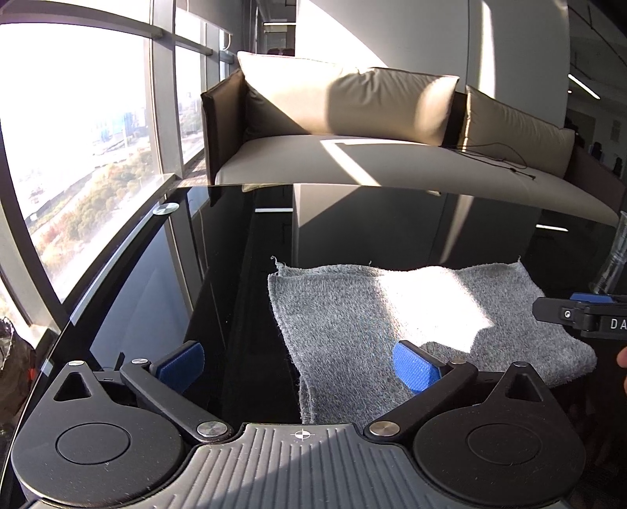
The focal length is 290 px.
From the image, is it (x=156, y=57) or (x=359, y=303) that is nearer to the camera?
(x=359, y=303)

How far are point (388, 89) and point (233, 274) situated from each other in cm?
115.8

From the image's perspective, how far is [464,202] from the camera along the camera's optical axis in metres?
0.421

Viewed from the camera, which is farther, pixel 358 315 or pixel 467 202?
pixel 467 202

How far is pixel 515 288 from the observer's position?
228 millimetres

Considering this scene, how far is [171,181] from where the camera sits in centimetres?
188.8

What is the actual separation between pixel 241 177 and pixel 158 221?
37.3cm

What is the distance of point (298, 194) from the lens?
41.0cm

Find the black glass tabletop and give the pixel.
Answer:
(220, 274)

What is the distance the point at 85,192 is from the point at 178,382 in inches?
55.56

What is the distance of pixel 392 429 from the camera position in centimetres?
6.1

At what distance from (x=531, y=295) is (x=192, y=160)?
2.574 metres

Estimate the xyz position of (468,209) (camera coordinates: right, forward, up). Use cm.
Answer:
(26.9, 39.7, 10.1)

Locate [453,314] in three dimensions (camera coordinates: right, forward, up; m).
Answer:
(0.119, 0.198, -0.031)

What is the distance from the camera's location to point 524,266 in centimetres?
27.4

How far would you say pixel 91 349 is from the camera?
7.20 inches

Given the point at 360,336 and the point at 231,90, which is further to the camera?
the point at 231,90

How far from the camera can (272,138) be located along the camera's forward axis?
0.991 m
